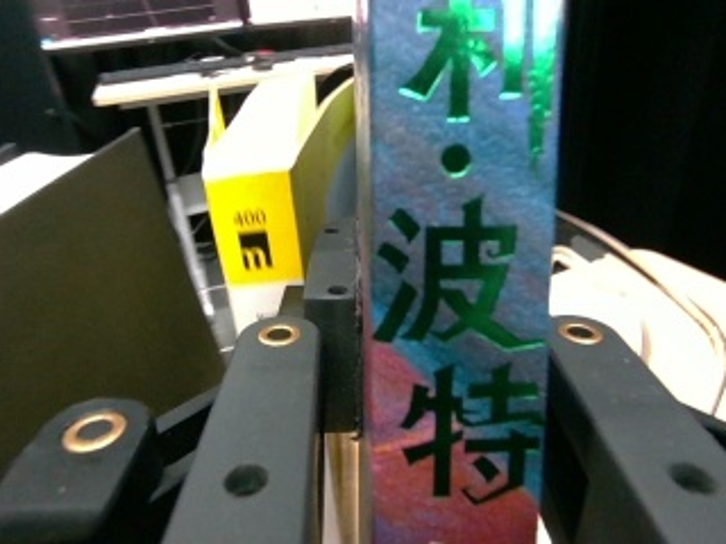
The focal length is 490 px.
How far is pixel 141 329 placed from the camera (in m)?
0.16

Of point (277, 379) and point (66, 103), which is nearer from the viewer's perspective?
point (277, 379)

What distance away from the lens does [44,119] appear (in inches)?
50.45

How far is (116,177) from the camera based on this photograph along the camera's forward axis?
0.17 m

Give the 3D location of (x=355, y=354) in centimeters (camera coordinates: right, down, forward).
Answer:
(-0.1, 1.4, 8.5)

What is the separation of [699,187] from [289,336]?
1236mm

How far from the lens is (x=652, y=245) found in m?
1.20

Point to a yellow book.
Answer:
(264, 205)

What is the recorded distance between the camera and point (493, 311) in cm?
6.1

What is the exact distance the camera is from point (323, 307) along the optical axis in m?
0.08

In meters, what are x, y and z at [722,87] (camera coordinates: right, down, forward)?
(0.714, -0.367, 0.960)

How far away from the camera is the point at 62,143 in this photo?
1.31 m

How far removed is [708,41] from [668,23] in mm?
101

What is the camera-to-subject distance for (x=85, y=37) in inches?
55.49

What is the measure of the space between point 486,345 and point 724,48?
119.9 centimetres

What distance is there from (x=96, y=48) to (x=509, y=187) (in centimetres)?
169.0

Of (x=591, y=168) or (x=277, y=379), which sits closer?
(x=277, y=379)
